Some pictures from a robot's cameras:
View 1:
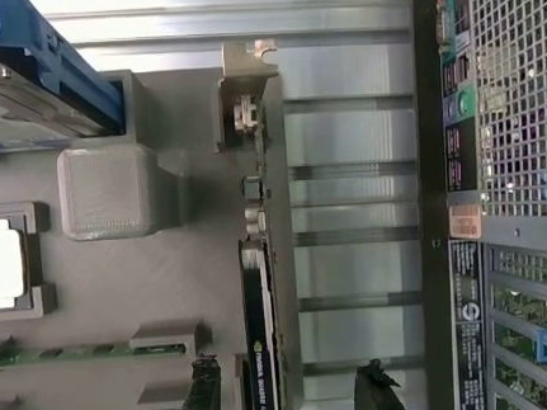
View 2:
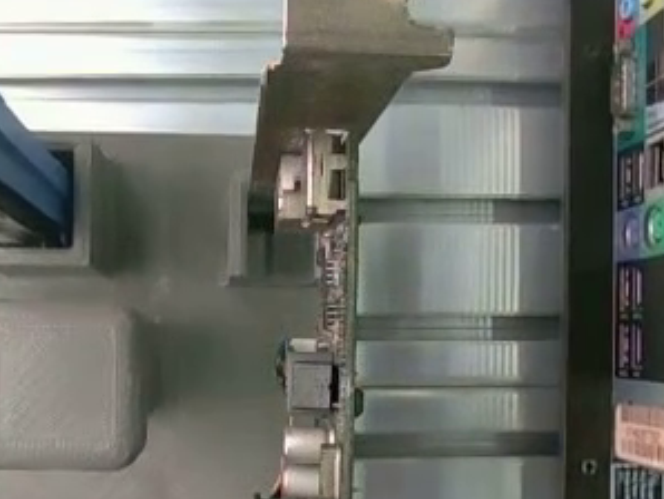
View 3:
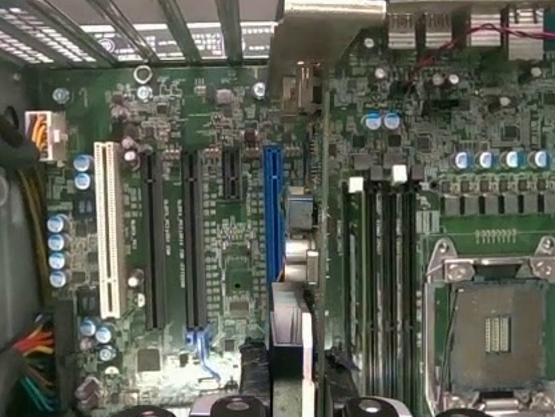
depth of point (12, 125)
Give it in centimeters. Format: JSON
{"estimate_cm": 22.7}

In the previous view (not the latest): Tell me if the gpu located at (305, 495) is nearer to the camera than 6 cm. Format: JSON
{"estimate": false}

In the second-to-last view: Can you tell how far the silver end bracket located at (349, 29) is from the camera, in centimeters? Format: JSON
{"estimate_cm": 11.6}

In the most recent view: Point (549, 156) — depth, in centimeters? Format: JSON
{"estimate_cm": 26.6}

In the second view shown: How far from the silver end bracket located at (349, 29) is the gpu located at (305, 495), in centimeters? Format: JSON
{"estimate_cm": 7.7}

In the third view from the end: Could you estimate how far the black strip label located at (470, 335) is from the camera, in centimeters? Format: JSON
{"estimate_cm": 28.7}

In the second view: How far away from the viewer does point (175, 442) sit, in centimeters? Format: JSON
{"estimate_cm": 28.2}

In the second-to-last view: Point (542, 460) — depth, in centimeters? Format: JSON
{"estimate_cm": 30.1}

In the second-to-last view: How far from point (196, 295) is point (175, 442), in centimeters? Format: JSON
{"estimate_cm": 4.9}

